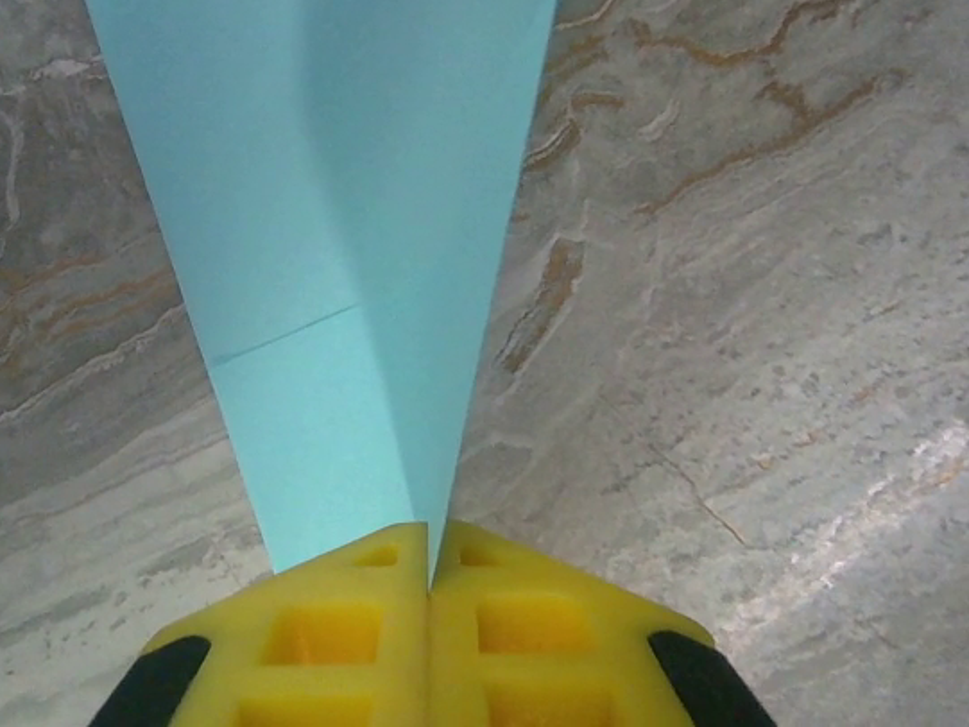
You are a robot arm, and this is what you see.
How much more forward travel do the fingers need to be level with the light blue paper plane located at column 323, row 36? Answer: The light blue paper plane located at column 323, row 36: 6.2 centimeters.
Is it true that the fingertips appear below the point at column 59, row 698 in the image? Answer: No.
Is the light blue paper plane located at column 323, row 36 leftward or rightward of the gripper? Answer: The light blue paper plane located at column 323, row 36? left.
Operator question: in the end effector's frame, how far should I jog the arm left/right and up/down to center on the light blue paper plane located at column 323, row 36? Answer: The in-plane displacement from the gripper axis to the light blue paper plane located at column 323, row 36 amounts to 1.8 centimeters left and 6.0 centimeters up.
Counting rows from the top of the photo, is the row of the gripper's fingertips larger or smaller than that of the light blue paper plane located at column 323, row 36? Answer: The row number is larger for the gripper's fingertips.
